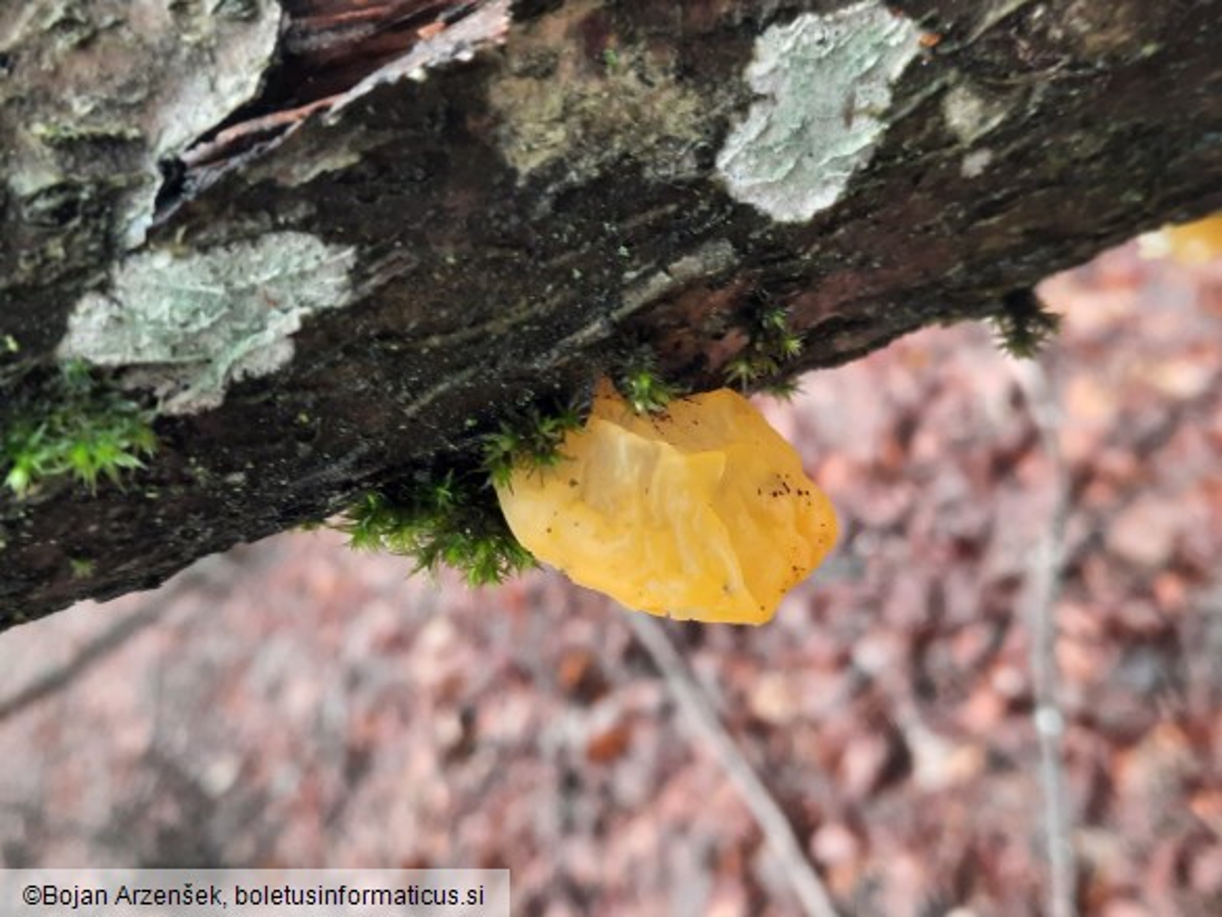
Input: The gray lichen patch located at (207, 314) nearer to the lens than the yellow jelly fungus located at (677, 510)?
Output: Yes
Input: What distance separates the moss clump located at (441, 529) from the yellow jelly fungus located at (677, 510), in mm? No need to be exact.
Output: About 22 mm.
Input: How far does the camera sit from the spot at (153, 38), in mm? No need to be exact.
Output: 127 mm.
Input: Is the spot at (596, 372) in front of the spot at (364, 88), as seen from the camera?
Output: No
